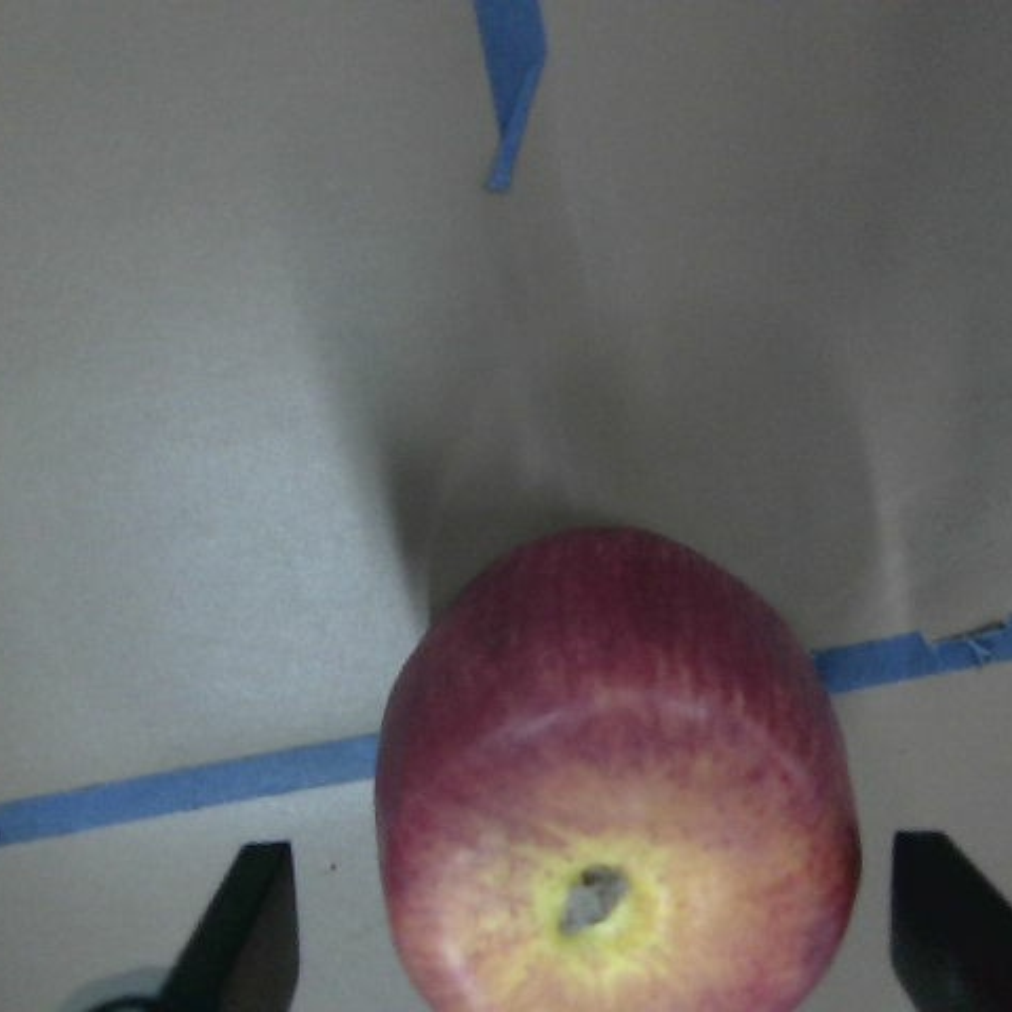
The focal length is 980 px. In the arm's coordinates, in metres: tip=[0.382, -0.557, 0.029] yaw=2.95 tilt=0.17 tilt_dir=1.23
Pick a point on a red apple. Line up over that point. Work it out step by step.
Red apple: at (616, 791)
Going straight down, the gripper lands at: (586, 858)
Gap right in the image ~ 0.002 m
Gap up in the image ~ 0.031 m
Image right, in the arm's axes = (cos(yaw), sin(yaw)) = (cos(2.95), sin(2.95)) = (-0.982, 0.190)
Image up, in the arm's axes = (-sin(yaw), cos(yaw)) = (-0.190, -0.982)
Move = gap right * image right + gap up * image up = 0.002 * (-0.982, 0.190) + 0.031 * (-0.190, -0.982) = (-0.008, -0.030) m
Goal = tip + move = (0.382, -0.557) + (-0.008, -0.030) = (0.374, -0.587) m
Length of the move = sqrt((-0.008)**2 + (-0.030)**2) = 0.031 m
Lined up already (within 0.02 m)? 0.031 >= 0.02, so no
